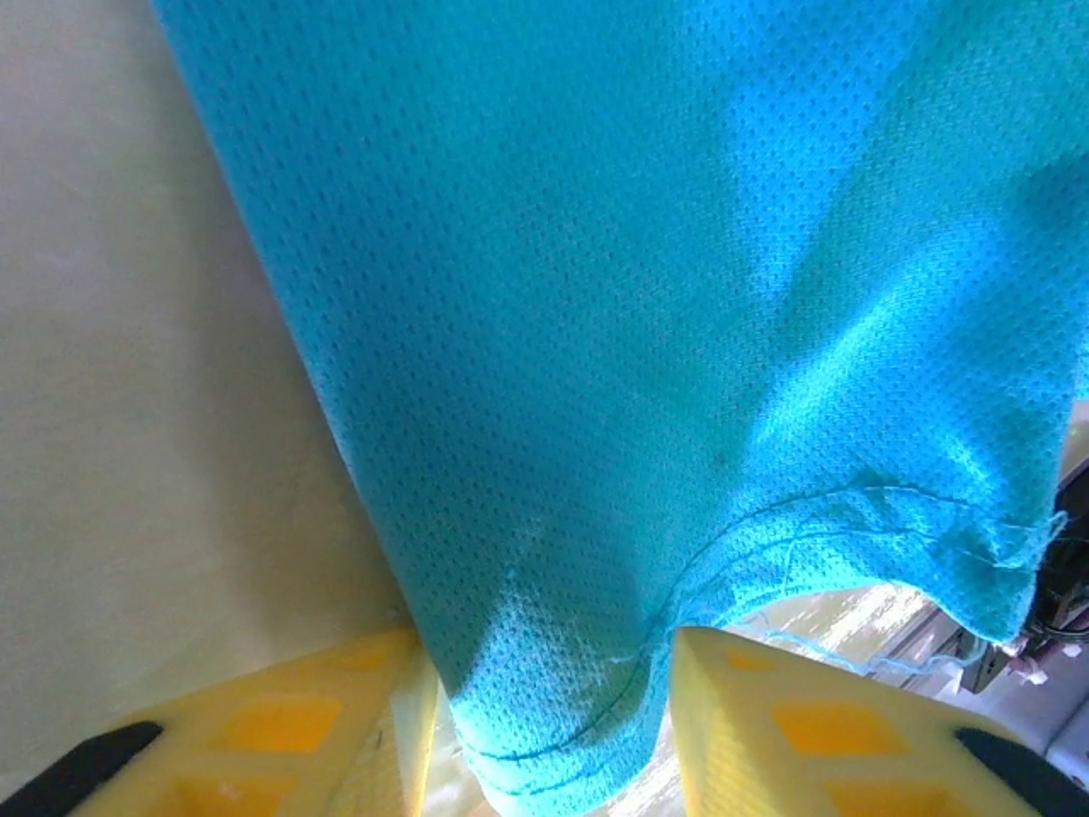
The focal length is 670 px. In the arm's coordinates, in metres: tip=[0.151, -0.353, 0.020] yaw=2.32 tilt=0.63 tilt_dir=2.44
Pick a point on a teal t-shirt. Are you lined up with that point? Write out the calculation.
Teal t-shirt: at (647, 341)
Spot straight below the gripper: (552, 617)
Offset right in the picture ≈ 0.016 m
Offset up in the picture ≈ 0.038 m
Picture right, in the arm's axes = (cos(yaw), sin(yaw)) = (cos(2.32), sin(2.32)) = (-0.681, 0.732)
Picture up, in the arm's axes = (-sin(yaw), cos(yaw)) = (-0.732, -0.681)
Move = offset right · picture right + offset up · picture up = 0.016 · (-0.681, 0.732) + 0.038 · (-0.732, -0.681) = (-0.039, -0.014) m
Target = tip + move = (0.151, -0.353) + (-0.039, -0.014) = (0.112, -0.367) m
Distance to move = √((-0.039)² + (-0.014)²) = 0.041 m
Lined up (within 0.02 m)? 0.041 ≥ 0.02, so no
